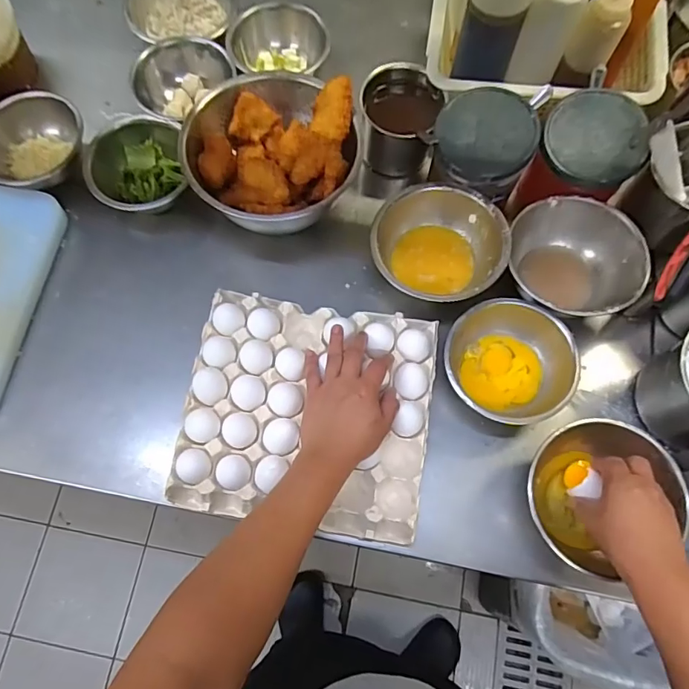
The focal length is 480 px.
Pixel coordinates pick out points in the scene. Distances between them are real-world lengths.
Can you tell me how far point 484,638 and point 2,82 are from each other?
5.223ft

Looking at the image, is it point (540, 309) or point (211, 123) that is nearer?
point (540, 309)

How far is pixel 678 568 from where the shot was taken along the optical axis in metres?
0.425

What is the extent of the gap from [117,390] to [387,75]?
570 millimetres

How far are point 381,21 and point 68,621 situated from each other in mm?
1639

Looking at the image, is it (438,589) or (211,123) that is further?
(438,589)

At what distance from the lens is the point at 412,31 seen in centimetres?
93.5

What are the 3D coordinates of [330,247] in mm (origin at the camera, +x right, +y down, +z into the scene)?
(-24, -141, 753)

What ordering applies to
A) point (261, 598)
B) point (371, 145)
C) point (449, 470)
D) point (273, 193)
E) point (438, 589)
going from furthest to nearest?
point (438, 589)
point (371, 145)
point (273, 193)
point (449, 470)
point (261, 598)

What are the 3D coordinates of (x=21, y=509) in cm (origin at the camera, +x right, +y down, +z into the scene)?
(-99.2, 50.6, 137.4)

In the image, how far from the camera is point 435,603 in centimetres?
127.1

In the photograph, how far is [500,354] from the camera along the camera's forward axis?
2.098ft

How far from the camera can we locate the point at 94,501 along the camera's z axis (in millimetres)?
1367

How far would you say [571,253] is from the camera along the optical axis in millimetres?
682

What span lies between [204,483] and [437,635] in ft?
3.411

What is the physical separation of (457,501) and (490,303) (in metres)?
0.245

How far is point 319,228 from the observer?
75.2 centimetres

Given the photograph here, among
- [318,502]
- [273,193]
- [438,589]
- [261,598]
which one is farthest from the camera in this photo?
[438,589]

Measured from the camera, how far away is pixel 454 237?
707mm

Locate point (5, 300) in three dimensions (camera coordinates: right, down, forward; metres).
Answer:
(-0.450, -0.055, 0.630)

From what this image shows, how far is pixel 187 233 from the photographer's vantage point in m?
0.757

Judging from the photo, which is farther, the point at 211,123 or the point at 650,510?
the point at 211,123
